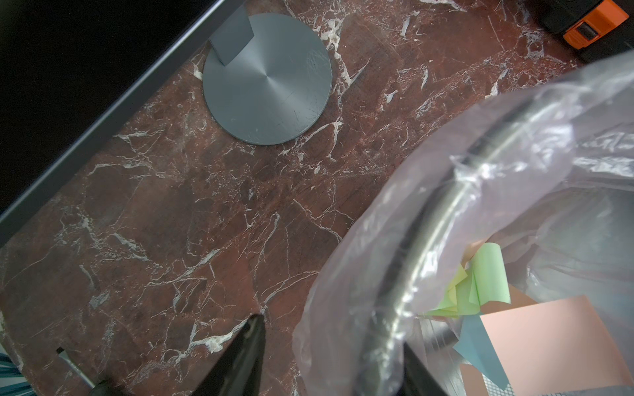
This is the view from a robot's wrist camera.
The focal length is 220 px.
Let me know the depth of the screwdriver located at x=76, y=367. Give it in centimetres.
~31.0 centimetres.
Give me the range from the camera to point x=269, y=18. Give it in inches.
~13.7 inches.
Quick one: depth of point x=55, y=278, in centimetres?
~32.9 centimetres.
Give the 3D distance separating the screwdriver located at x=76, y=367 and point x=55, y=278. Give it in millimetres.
~123 millimetres.
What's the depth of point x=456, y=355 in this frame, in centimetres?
~23.1 centimetres.
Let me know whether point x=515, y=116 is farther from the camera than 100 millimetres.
No.
